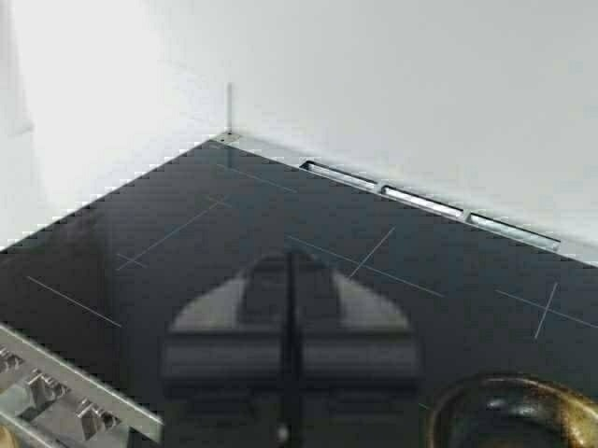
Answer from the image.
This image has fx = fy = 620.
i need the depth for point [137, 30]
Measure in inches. Point [137, 30] sits about 45.5 inches away.
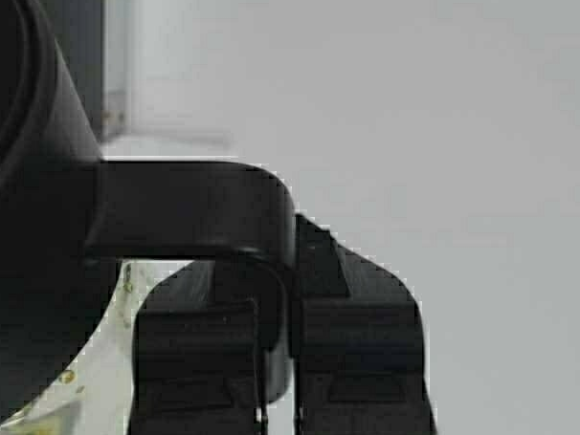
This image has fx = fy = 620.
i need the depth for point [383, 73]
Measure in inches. Point [383, 73] sits about 18.1 inches away.
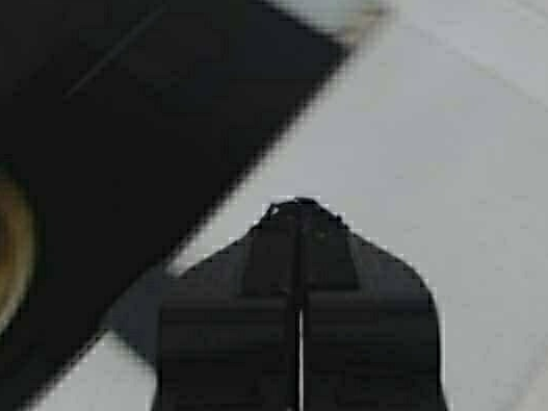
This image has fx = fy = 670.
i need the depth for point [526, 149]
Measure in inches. Point [526, 149] sits about 22.6 inches away.
